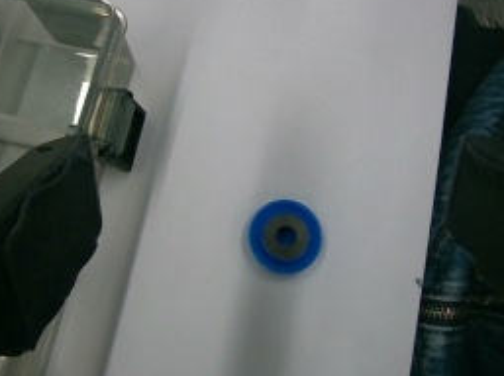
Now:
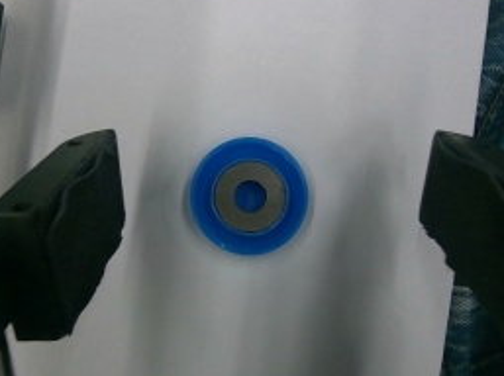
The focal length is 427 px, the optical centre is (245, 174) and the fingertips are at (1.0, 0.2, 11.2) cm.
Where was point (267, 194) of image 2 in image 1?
[296, 235]
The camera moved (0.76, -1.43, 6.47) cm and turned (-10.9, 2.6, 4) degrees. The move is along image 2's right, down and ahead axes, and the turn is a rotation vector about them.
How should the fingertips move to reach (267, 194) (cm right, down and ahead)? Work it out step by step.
In image 1: (296, 235)
Lens distortion: small
Without the rotation = (296, 235) rotated by (10.9, -2.6, -4) degrees = (277, 150)
Shift in y = 150 - 194 = -44 px
Pixels from centre = 150 - 174 = -24 px
Depth = (focal length * move down - pixels from centre * move ahead) / shift = (427 * (-1.43) - (-24) * 6.47) / (-44) = (-610.61 - (-155.28)) / (-44) = -455.33 / (-44) = 10.3 cm
Right of the camera = (x - centre x) * depth / focal length = (267 - 245) * 10.3 / 427 = 0.5 cm
Down from the camera = (y - centre y) * depth / focal length = (194 - 174) * 10.3 / 427 = 0.5 cm
From the fingertips = (right, down, depth) - fingertips = (0.5, 0.5, 10.3) - (1.0, 0.2, 11.2) = (-0.5, 0.3, -0.9) cm
Between the fingers? yes
